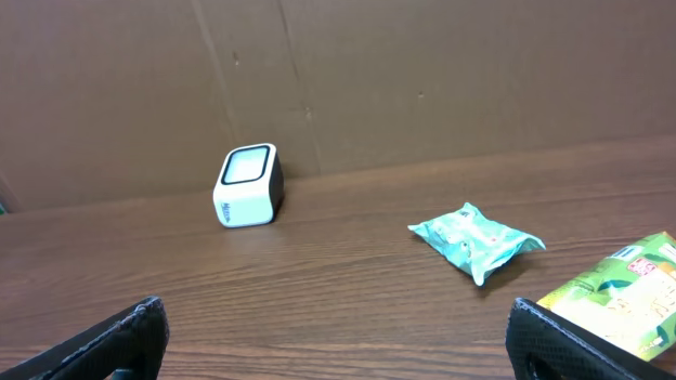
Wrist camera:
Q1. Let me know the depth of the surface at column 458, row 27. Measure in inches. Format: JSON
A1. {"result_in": 20.2}

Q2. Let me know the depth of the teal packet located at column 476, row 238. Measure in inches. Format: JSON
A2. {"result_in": 14.2}

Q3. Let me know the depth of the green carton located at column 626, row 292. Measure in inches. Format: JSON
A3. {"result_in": 9.7}

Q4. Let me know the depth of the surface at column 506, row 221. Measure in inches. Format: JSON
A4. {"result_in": 16.6}

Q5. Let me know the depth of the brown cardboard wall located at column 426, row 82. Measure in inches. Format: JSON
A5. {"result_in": 22.0}

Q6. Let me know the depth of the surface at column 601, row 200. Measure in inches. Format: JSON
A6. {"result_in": 16.5}

